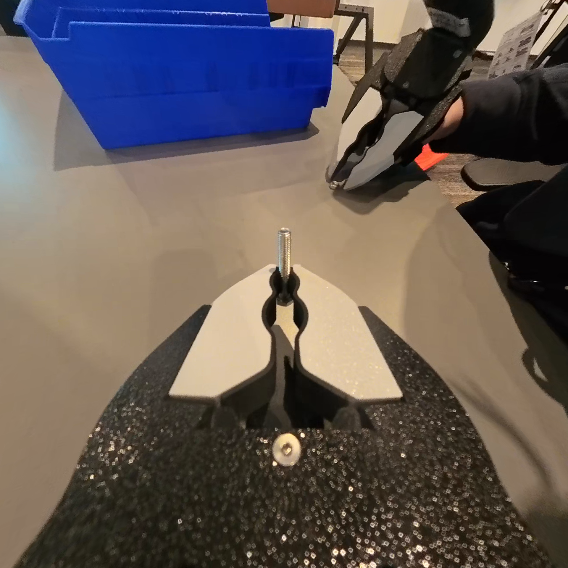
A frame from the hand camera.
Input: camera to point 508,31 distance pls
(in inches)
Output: 67.8 inches
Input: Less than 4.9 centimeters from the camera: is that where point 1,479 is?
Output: no
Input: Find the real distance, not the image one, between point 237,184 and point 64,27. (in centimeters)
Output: 29.2 centimeters
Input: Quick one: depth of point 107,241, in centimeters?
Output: 20.2 centimeters
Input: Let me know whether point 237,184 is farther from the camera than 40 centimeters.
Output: no
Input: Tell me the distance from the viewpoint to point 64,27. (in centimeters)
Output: 28.6 centimeters
